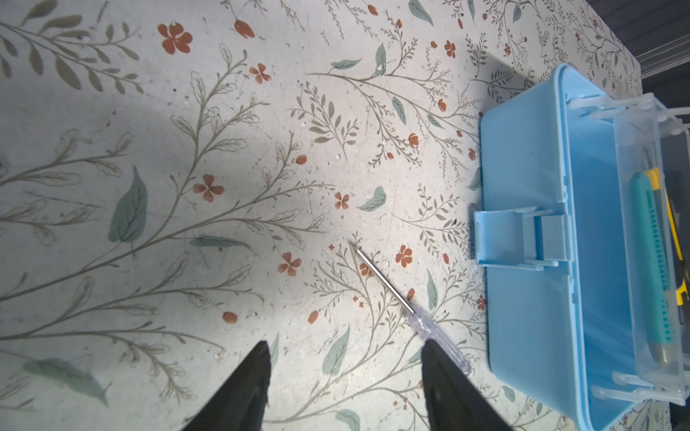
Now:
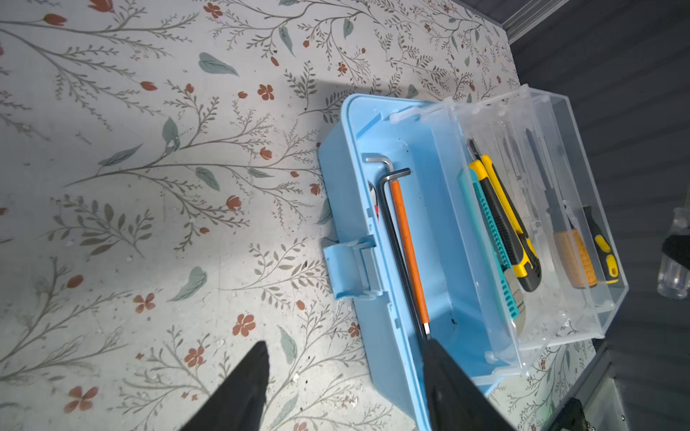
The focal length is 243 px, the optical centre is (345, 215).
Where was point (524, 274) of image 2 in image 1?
[679, 302]
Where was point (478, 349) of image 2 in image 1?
[601, 369]
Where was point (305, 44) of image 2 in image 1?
[484, 17]
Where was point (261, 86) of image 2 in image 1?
[447, 42]
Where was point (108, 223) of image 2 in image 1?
[329, 119]
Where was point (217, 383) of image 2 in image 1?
[378, 299]
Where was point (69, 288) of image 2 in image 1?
[296, 163]
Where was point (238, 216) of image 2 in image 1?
[414, 153]
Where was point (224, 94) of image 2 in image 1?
[421, 38]
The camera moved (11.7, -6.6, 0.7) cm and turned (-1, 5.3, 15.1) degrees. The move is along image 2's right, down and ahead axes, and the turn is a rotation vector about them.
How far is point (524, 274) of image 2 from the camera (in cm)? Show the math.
Same point in image 1: (679, 302)
Lens distortion: small
Corrected for the turn = (679, 302) rotated by (1, -5.3, -15.1) degrees = (629, 211)
Disparity in x = 629 − 524 = 105 px
Pixels from centre = 629 − 345 = 284 px
Depth = (focal length × move right − pixels from centre × move ahead) ÷ disparity = (243 × 11.7 − 284 × 0.7) ÷ 105 = (2843.1 − 198.8) ÷ 105 = 2644.3 ÷ 105 = 25.2 cm
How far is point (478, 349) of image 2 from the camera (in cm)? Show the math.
Same point in image 1: (601, 369)
Lens distortion: small, but non-square pixels can throw off triangulation
Estimated depth ≈ 26.3 cm
